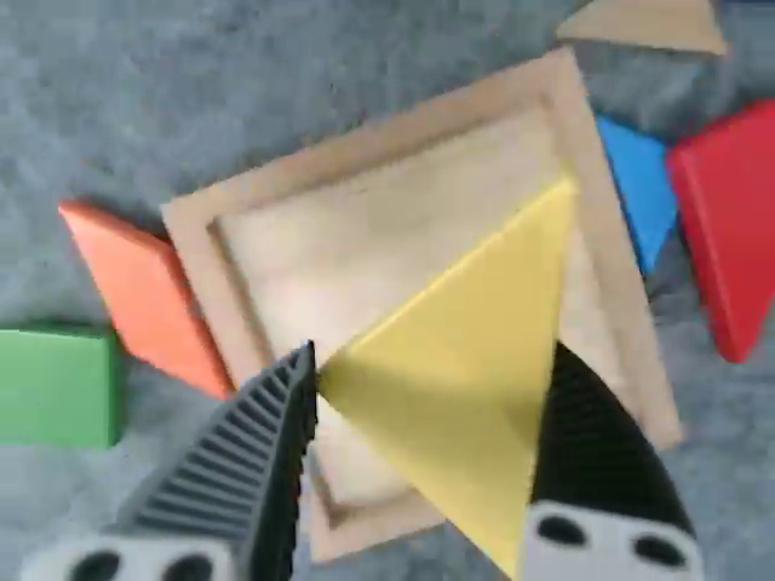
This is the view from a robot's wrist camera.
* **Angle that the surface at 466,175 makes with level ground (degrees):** 15°
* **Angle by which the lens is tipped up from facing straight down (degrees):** 9°
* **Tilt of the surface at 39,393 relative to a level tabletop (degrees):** 2°
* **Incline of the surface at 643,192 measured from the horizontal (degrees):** 4°
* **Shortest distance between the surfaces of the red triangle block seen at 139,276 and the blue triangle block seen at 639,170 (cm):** 12.4 cm
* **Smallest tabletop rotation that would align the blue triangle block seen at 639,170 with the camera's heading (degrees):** 16°
